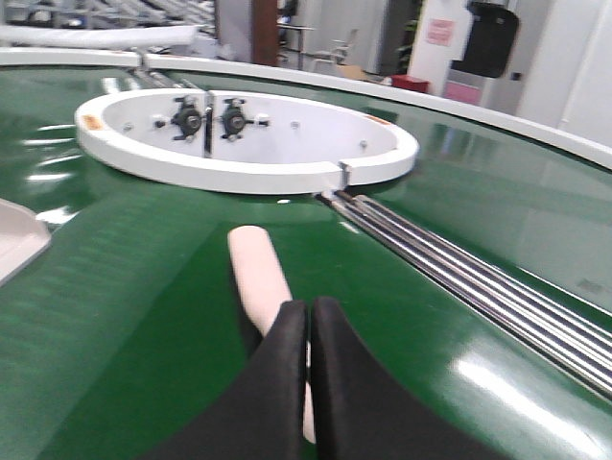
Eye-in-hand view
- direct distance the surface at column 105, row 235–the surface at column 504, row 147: 1.00 m
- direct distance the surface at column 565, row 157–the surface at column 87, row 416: 1.20 m
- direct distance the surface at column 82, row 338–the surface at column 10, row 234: 0.19 m
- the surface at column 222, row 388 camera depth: 0.35 m
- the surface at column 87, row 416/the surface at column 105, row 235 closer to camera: the surface at column 87, row 416
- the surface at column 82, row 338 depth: 0.37 m
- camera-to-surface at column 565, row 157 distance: 1.17 m
